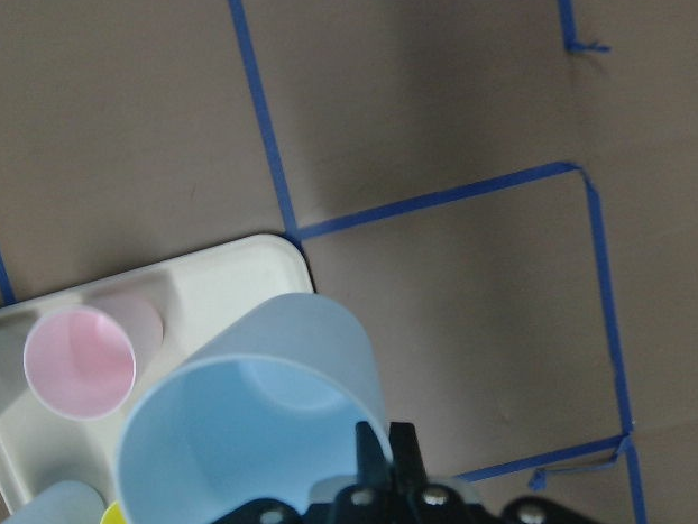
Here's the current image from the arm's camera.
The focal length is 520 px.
Prompt: Say the depth of the spot at pixel (279, 213). Report lengths in cm. Reply in plain English.
Response: The spot at pixel (279, 213) sits about 42.4 centimetres away.

Prompt: Looking at this photo, what's the depth of the spot at pixel (545, 342) (cm)? Reply in plain English.
Response: Maybe 44.2 centimetres.

Prompt: Depth estimate for the spot at pixel (573, 268), please. Report lengths in cm. Reply in plain English.
Response: I'd estimate 43.1 centimetres.

Prompt: Please tell me the depth of the spot at pixel (453, 377) as seen from the camera. Report lengths in cm. Reply in plain English.
Response: Roughly 44.6 centimetres.

Prompt: Estimate the camera's range to the spot at pixel (459, 435). Report lengths in cm. Reply in plain English.
Response: Maybe 45.4 centimetres.

Prompt: How far back from the lens is the spot at pixel (30, 86) (cm)? Reply in plain English.
Response: Estimated at 41.0 centimetres.

Prompt: the depth at the spot at pixel (639, 77) (cm)? Reply in plain English.
Response: I'd say 40.9 centimetres.

